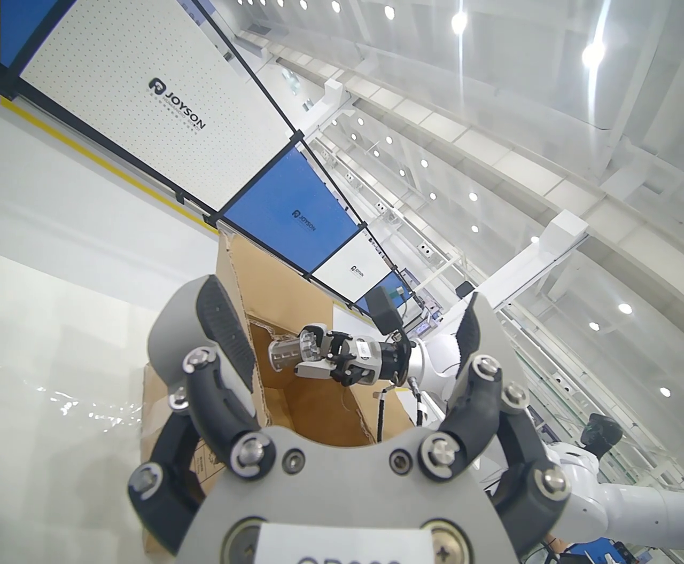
Taking depth into account, pixel column 607, row 146 and pixel column 559, row 170 are 3.8 feet apart.
Taking depth into account, pixel column 402, row 233 and pixel column 121, row 180 are 24.6 feet apart.
Taking depth into account, pixel column 140, row 113 and pixel column 589, row 153 are 23.6 feet apart.
The distance between the lens and pixel column 140, row 113 is 5.2 feet.
Pixel column 559, row 170 appears at a camera distance of 18.1 feet.
Seen from the camera, pixel column 589, row 153 lies at a depth of 15.7 feet.
Seen from the camera, pixel column 402, row 233 lies at a depth of 27.3 feet.
Relative to pixel column 121, row 180, pixel column 323, row 8 is further back by 16.5 feet.
